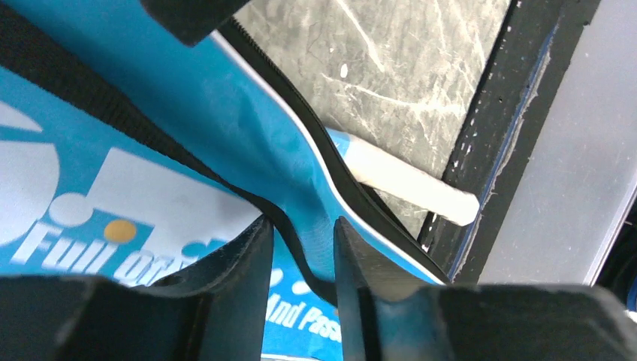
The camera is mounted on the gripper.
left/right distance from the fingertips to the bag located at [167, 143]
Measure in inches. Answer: 2.4 left
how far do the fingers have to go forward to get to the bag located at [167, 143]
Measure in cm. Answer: 2.1
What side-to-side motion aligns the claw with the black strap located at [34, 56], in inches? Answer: 3.7 left
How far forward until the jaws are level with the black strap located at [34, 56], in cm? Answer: 2.5
